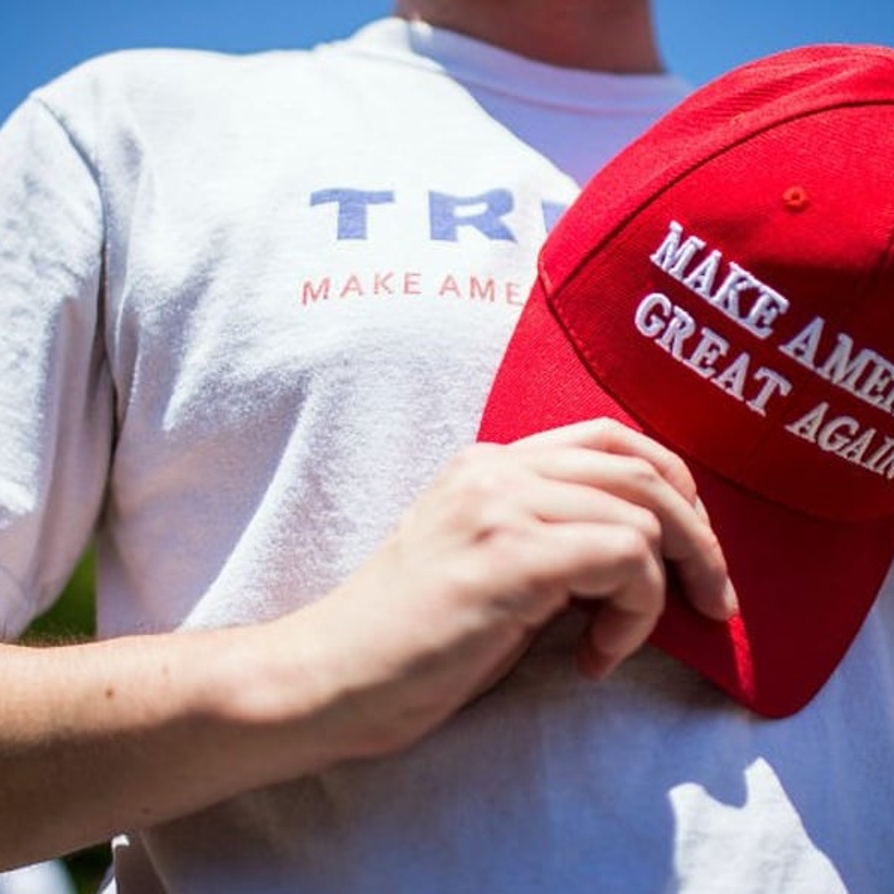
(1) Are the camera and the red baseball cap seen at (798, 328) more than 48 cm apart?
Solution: yes
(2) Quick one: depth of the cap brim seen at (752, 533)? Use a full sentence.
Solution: From where the picture was taken, the cap brim seen at (752, 533) is about 73.1 cm away.
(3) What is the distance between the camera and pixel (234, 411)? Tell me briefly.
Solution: The camera sees pixel (234, 411) at a depth of 72.9 cm.
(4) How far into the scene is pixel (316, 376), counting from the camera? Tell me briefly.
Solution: The depth of pixel (316, 376) is 72.5 cm.
